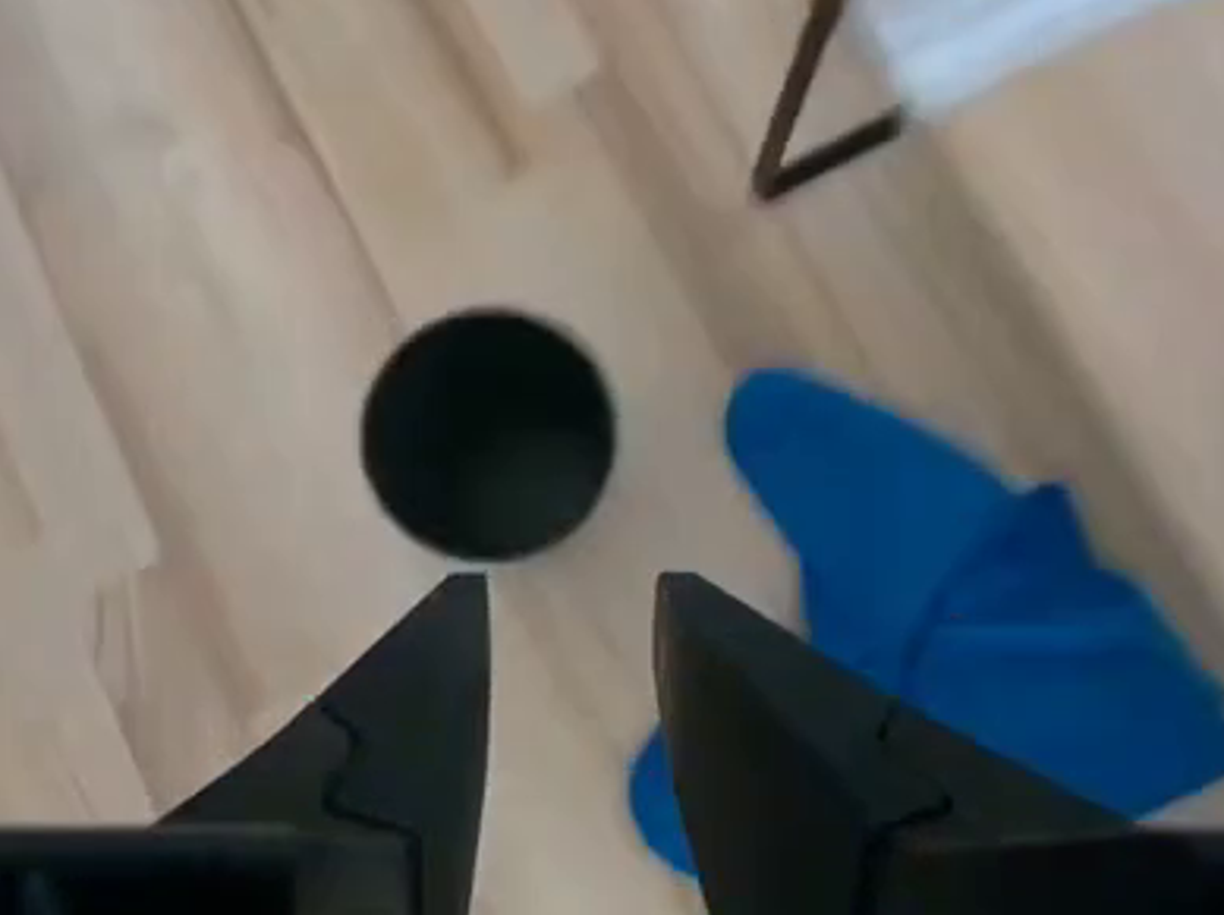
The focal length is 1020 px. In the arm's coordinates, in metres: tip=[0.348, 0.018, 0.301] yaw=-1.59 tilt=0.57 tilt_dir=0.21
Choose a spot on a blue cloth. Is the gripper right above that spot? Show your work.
Blue cloth: pixel (970, 605)
Going straight down, the gripper lands at: (630, 634)
Error right in the picture ≈ 0.126 m
Error up in the picture ≈ 0.011 m
Picture right, in the arm's axes = (cos(yaw), sin(yaw)) = (cos(-1.59), sin(-1.59)) = (-0.019, -1.000)
Picture up, in the arm's axes = (-sin(yaw), cos(yaw)) = (1.000, -0.019)
Move = error right × picture right + error up × picture up = 0.126 × (-0.019, -1.000) + 0.011 × (1.000, -0.019) = (0.009, -0.126) m
Goal = tip + move = (0.348, 0.018) + (0.009, -0.126) = (0.357, -0.108) m
Distance to move = √(0.009² + (-0.126)²) = 0.126 m
Lined up (within 0.02 m)? 0.126 ≥ 0.02, so no
